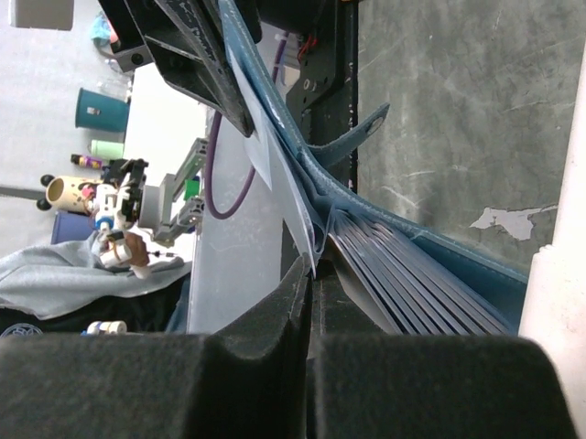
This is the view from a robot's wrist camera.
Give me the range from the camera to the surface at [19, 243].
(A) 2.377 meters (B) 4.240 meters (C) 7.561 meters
(A) 2.377 meters
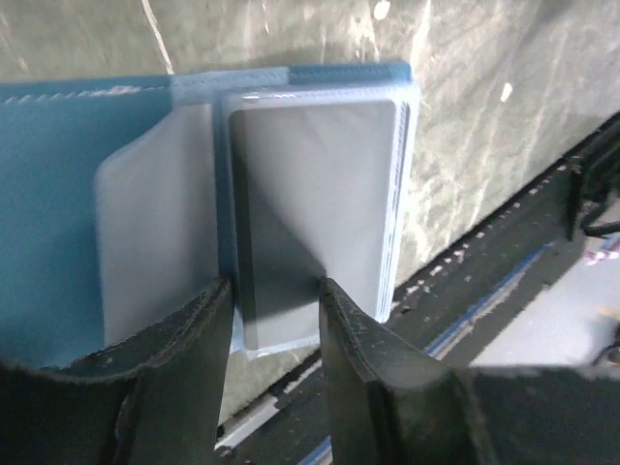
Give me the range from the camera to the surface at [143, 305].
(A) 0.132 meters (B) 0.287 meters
(A) 0.132 meters
